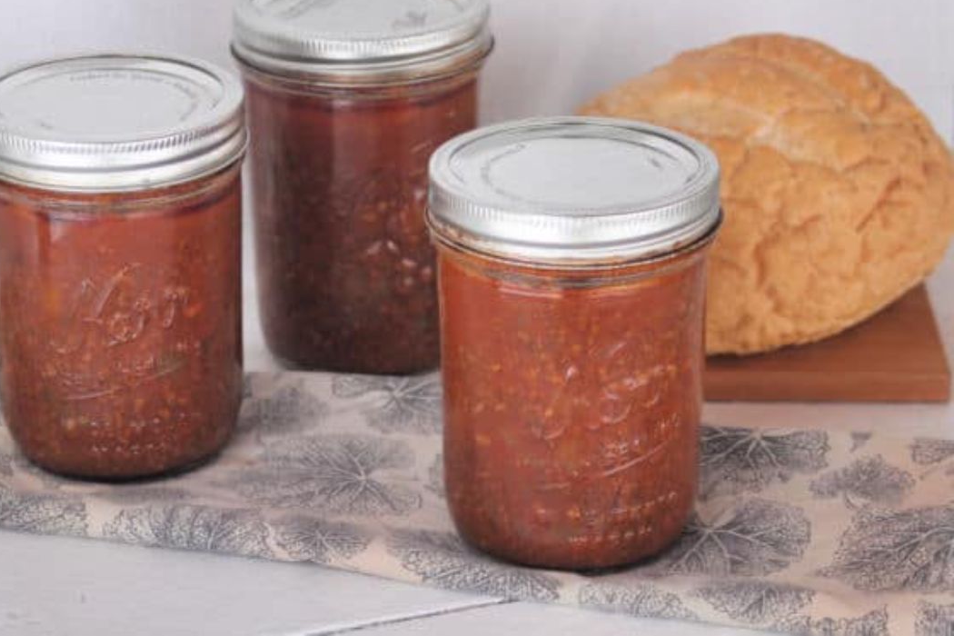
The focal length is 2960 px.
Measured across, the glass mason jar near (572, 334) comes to 84 mm.
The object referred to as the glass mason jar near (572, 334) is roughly 143 mm long.
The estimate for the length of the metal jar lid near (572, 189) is 92 mm.
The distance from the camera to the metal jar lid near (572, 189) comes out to 942 mm.
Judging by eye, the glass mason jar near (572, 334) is 930 mm from the camera.
